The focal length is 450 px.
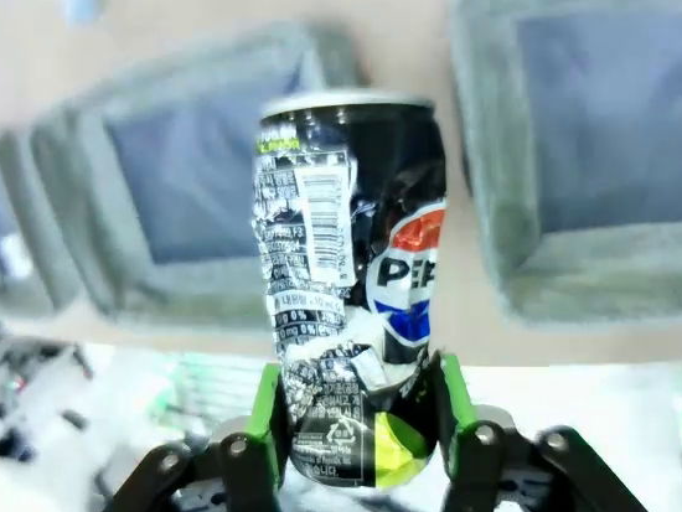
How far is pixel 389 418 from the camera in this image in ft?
0.402

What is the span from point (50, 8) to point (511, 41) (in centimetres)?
44.0

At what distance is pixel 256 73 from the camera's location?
32.5 centimetres

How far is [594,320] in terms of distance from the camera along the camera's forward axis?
25.0 centimetres

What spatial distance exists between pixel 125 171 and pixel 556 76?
0.379 meters

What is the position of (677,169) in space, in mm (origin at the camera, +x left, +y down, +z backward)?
(-243, -65, -259)

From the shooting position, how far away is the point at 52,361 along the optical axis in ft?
6.962

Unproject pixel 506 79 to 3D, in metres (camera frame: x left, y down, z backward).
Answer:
(-0.109, -0.118, -0.273)

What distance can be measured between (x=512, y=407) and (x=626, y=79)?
18.62 inches

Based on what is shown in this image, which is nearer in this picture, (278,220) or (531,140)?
(278,220)

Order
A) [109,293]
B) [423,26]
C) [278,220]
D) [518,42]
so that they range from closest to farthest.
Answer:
1. [278,220]
2. [518,42]
3. [423,26]
4. [109,293]

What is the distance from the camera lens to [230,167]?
372 mm

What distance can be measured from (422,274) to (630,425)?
478 millimetres

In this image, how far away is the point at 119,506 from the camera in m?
0.087

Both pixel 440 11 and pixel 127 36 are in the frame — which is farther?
pixel 127 36

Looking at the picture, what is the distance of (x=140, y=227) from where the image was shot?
1.398 feet

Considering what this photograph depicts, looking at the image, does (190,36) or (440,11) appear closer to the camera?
(440,11)

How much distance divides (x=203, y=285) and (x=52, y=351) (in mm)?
2374

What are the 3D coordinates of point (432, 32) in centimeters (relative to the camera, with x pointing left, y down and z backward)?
(-6.2, -15.4, -28.3)

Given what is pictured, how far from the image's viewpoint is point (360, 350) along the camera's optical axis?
120 millimetres

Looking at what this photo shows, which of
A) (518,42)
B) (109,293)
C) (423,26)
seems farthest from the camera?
(109,293)

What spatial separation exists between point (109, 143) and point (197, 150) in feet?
0.335

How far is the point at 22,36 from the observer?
375 mm
